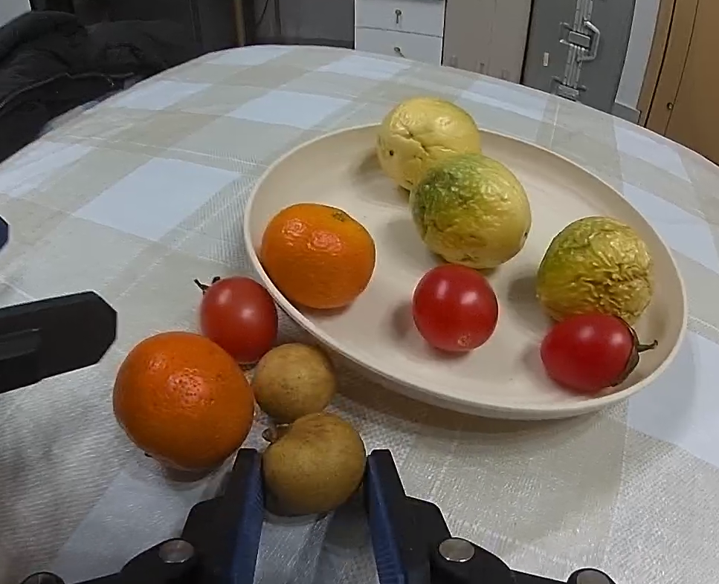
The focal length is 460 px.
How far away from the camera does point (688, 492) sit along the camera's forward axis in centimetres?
12.4

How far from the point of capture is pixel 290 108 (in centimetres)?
34.4

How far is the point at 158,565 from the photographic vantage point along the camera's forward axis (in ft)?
0.207

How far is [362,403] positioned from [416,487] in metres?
0.035

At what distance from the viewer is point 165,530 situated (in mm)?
111

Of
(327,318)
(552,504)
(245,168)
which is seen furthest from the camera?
(245,168)

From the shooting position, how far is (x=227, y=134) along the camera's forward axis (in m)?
0.306

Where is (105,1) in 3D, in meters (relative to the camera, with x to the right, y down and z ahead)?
(-1.242, -1.594, 1.758)

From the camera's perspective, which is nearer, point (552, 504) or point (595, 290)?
point (552, 504)

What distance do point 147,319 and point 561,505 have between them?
169mm

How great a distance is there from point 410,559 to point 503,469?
7.0 cm

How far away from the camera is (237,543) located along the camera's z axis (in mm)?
76

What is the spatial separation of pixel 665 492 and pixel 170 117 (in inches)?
15.96

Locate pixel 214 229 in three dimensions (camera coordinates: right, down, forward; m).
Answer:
(-0.071, -0.032, 0.219)

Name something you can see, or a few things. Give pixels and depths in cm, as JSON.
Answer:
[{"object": "plate", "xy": [656, 361], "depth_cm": 13.7}, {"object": "small brown fruit", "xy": [312, 463], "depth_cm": 10.4}]

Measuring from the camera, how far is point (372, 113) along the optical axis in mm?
341

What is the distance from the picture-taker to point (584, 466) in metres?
0.133

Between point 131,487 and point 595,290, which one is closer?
point 131,487
